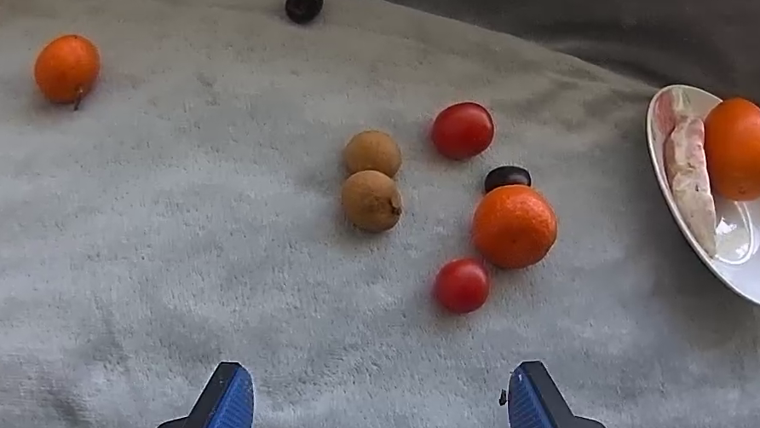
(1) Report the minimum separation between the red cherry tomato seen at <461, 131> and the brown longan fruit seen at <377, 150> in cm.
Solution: 2.6 centimetres
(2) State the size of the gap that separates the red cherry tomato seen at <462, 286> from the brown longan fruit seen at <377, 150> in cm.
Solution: 5.4 centimetres
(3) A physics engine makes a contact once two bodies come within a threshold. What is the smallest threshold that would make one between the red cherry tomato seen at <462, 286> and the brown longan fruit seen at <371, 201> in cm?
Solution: 3.1 centimetres
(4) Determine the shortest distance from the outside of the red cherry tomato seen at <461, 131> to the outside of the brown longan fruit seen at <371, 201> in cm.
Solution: 4.5 centimetres
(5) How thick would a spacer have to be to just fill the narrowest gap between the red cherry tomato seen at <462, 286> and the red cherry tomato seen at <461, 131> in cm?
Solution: 6.6 centimetres
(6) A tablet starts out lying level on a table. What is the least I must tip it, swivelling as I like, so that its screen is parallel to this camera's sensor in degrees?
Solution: 32°
